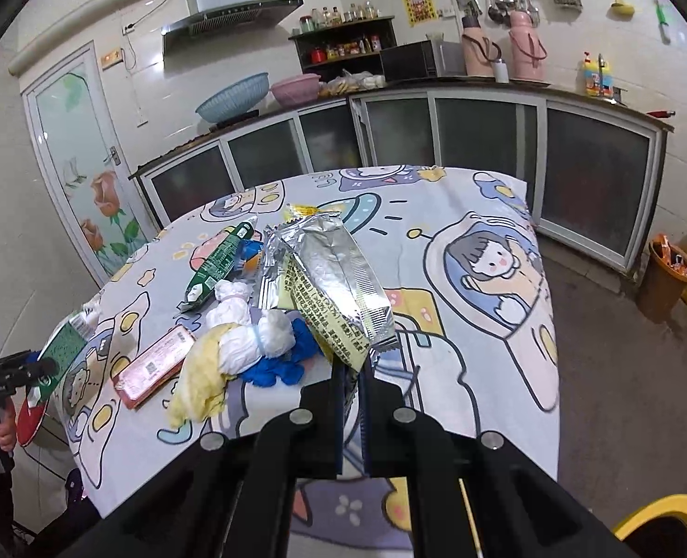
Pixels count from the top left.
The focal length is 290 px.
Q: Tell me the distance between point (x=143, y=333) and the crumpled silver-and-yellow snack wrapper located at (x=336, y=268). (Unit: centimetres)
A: 39.0cm
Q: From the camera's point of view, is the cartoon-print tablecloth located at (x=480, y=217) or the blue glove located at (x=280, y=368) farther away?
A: The cartoon-print tablecloth
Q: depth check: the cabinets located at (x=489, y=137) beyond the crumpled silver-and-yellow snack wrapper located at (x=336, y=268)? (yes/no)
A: Yes
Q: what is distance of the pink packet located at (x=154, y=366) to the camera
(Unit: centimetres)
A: 25.0cm
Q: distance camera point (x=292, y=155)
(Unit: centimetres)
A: 165.1cm
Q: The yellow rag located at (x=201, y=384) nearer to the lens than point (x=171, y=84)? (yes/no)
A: Yes
